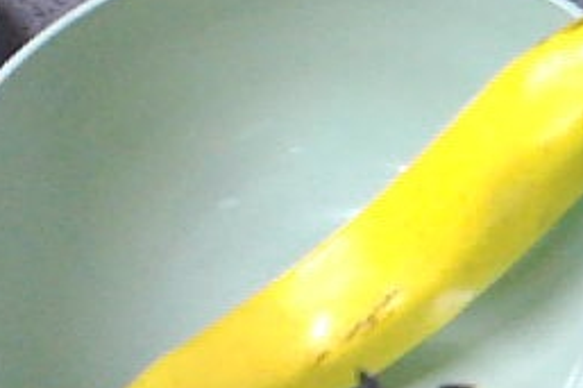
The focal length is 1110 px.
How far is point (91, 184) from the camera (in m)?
0.335
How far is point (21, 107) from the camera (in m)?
0.310
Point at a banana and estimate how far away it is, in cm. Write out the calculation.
Position in the image: (518, 155)
Edges: (336, 232), (420, 342)
Apparent span = √((420 − 336)² + (342 − 232)²) = 138 px
Actual span ≈ 3.9 cm
Distance = focal length × actual span / apparent span = 1110 × 3.9 / 138 = 31.4 cm
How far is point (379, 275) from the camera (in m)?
0.306
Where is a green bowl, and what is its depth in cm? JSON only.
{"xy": [221, 105], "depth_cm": 35.4}
